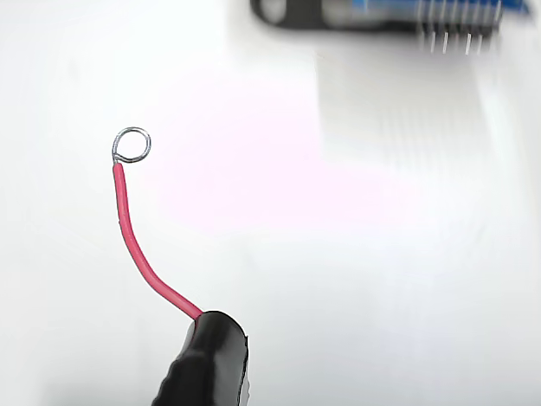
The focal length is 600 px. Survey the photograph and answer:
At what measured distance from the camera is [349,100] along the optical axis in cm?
24.3

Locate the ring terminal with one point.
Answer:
(132,145)

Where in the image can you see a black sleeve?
(204,363)

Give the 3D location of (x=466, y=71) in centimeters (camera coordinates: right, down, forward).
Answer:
(9.0, -6.1, 25.5)

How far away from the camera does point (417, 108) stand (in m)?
0.24

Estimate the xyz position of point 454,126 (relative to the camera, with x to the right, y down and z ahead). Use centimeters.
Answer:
(7.7, -3.2, 23.8)

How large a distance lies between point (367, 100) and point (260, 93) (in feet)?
0.14

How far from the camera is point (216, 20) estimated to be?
0.859ft

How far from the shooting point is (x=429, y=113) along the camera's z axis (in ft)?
0.79

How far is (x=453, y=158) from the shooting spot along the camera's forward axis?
0.754 feet

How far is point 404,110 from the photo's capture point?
241mm

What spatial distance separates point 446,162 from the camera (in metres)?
0.23

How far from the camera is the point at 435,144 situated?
0.23 meters
